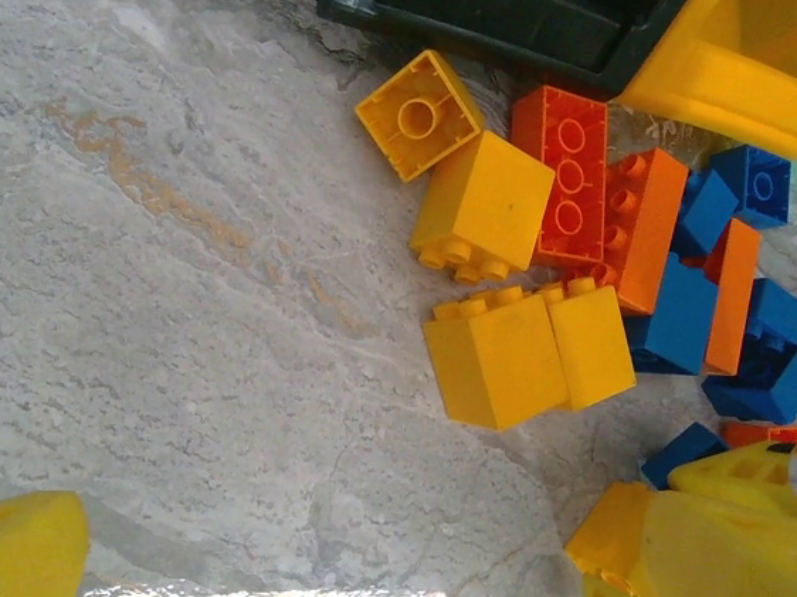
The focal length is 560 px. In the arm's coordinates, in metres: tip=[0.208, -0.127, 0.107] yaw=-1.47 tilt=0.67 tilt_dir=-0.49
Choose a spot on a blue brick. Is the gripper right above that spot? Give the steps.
Blue brick: pixel (668, 341)
Spot straight below the gripper: (246, 448)
Offset right in the picture ≈ 0.154 m
Offset up in the picture ≈ 0.036 m
Picture right, in the arm's axes = (cos(yaw), sin(yaw)) = (cos(-1.47), sin(-1.47)) = (0.101, -0.995)
Picture up, in the arm's axes = (-sin(yaw), cos(yaw)) = (0.995, 0.101)
Move = offset right × picture right + offset up × picture up = 0.154 × (0.101, -0.995) + 0.036 × (0.995, 0.101) = (0.051, -0.150) m
New position = tip + move = (0.208, -0.127) + (0.051, -0.150) = (0.259, -0.277) m
Distance to move = √(0.051² + (-0.150)²) = 0.158 m
Lined up (within 0.02 m)? 0.158 ≥ 0.02, so no
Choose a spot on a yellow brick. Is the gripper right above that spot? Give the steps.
Yellow brick: pixel (485, 200)
Spot straight below the gripper: (246, 448)
Offset right in the picture ≈ 0.070 m
Offset up in the picture ≈ 0.080 m
Picture right, in the arm's axes = (cos(yaw), sin(yaw)) = (cos(-1.47), sin(-1.47)) = (0.101, -0.995)
Picture up, in the arm's axes = (-sin(yaw), cos(yaw)) = (0.995, 0.101)
Move = offset right × picture right + offset up × picture up = 0.070 × (0.101, -0.995) + 0.080 × (0.995, 0.101) = (0.087, -0.062) m
New position = tip + move = (0.208, -0.127) + (0.087, -0.062) = (0.295, -0.189) m
Distance to move = √(0.087² + (-0.062)²) = 0.107 m
Lined up (within 0.02 m)? 0.107 ≥ 0.02, so no
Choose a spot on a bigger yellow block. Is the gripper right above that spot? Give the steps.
Bigger yellow block: pixel (586, 319)
Spot straight below the gripper: (246, 448)
Offset right in the picture ≈ 0.113 m
Offset up in the picture ≈ 0.043 m
Picture right, in the arm's axes = (cos(yaw), sin(yaw)) = (cos(-1.47), sin(-1.47)) = (0.101, -0.995)
Picture up, in the arm's axes = (-sin(yaw), cos(yaw)) = (0.995, 0.101)
Move = offset right × picture right + offset up × picture up = 0.113 × (0.101, -0.995) + 0.043 × (0.995, 0.101) = (0.054, -0.108) m
New position = tip + move = (0.208, -0.127) + (0.054, -0.108) = (0.262, -0.235) m
Distance to move = √(0.054² + (-0.108)²) = 0.121 m
Lined up (within 0.02 m)? 0.121 ≥ 0.02, so no
